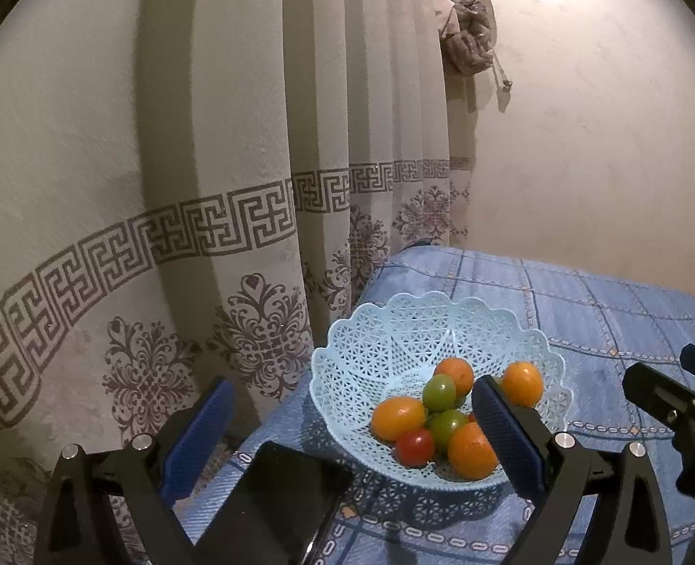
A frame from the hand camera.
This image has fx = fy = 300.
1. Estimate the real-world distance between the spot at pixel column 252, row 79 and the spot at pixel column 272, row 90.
Around 2.1 cm.
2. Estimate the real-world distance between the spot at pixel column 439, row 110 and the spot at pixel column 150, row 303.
Around 75.6 cm.
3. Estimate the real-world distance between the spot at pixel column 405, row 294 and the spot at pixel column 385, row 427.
Around 14.6 cm.
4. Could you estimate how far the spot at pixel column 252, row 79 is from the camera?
Around 18.4 cm.
